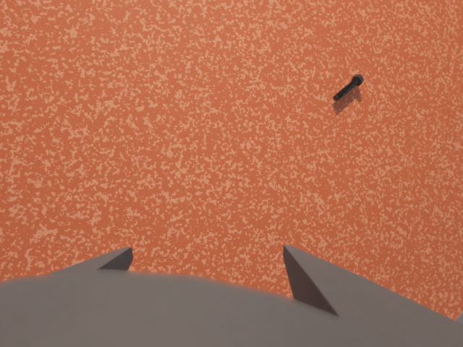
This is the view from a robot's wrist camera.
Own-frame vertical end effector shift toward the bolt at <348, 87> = Up
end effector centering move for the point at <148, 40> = 0.057 m left and 0.116 m up
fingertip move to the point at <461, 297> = 0.246 m right, 0.125 m down and 0.118 m forward
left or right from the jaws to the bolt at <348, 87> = Right
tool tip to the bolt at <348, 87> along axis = 0.142 m
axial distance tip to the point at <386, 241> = 0.117 m
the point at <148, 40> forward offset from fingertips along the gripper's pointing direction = 0.122 m
